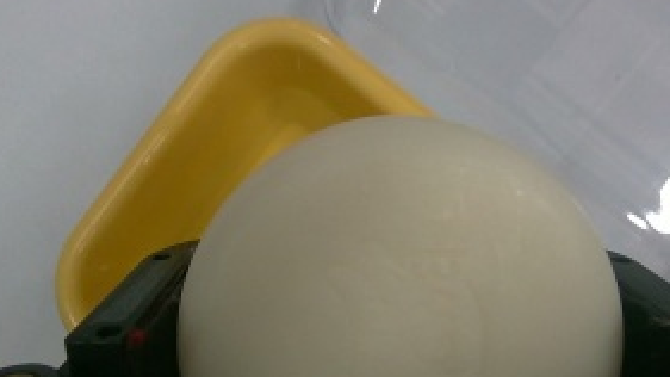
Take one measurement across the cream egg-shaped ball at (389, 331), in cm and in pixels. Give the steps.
Actual span: about 6.5 cm
Opposite edges: (180, 331), (621, 331)
Span in pixels = 621 - 180 = 441 px
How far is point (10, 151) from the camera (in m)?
0.160
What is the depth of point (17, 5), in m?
0.157
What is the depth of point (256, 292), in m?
0.071
